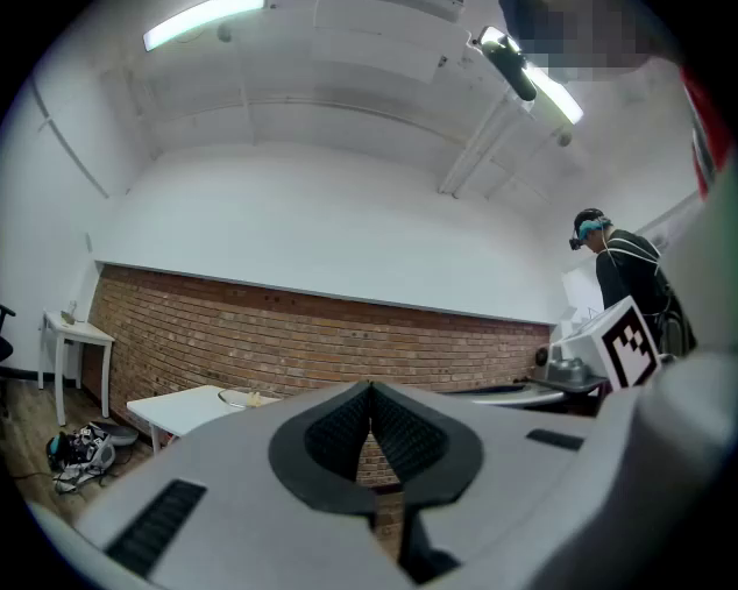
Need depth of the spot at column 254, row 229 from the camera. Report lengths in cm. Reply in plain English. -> Roughly 113.4 cm from the viewpoint.
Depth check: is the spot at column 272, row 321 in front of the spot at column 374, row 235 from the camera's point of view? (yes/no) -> yes
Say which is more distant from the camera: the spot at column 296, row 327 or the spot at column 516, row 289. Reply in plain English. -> I'd go with the spot at column 516, row 289.
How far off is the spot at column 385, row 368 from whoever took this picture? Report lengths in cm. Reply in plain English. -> Approximately 118.7 cm.
